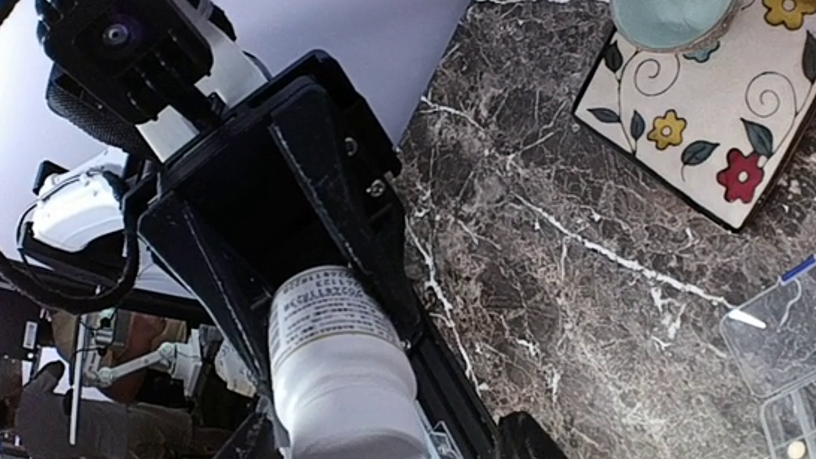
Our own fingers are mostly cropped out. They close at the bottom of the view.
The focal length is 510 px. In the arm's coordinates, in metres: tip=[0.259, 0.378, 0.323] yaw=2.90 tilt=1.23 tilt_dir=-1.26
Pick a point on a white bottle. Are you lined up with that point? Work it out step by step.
White bottle: pixel (342, 374)
Going straight down, the gripper lands at: (388, 437)
Offset right in the image ~ -0.005 m
Offset up in the image ~ 0.013 m
Image right, in the arm's axes = (cos(yaw), sin(yaw)) = (cos(2.90), sin(2.90)) = (-0.971, 0.239)
Image up, in the arm's axes = (-sin(yaw), cos(yaw)) = (-0.239, -0.971)
Move = offset right * image right + offset up * image up = -0.005 * (-0.971, 0.239) + 0.013 * (-0.239, -0.971) = (0.002, -0.014) m
New position = tip + move = (0.259, 0.378) + (0.002, -0.014) = (0.261, 0.364) m
Distance to move = sqrt(0.002**2 + (-0.014)**2) = 0.014 m
Lined up (within 0.02 m)? 0.014 < 0.02, so yes
